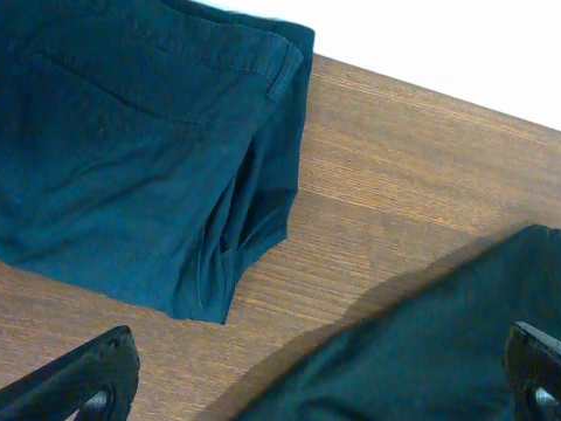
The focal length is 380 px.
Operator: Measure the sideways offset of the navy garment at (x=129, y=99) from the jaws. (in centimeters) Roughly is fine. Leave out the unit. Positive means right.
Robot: -15
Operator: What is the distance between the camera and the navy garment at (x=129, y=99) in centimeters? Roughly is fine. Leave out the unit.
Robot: 28
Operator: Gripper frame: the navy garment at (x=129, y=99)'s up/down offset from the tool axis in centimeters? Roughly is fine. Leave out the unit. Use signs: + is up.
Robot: 2
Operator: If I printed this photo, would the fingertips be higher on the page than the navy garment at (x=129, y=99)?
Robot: no
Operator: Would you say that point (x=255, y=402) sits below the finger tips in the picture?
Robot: yes
